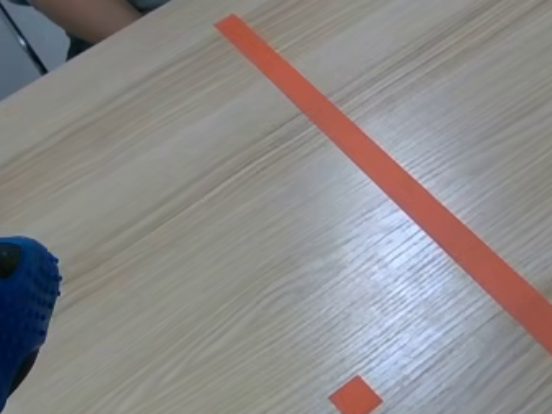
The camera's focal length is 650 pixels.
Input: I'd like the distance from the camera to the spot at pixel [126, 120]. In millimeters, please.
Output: 475
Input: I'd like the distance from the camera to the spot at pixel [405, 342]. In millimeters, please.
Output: 332
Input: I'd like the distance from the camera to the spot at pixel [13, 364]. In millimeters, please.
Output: 94
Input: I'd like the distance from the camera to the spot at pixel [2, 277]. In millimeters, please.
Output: 91
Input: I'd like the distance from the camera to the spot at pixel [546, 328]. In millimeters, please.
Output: 319
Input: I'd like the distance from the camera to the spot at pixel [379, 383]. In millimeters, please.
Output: 322
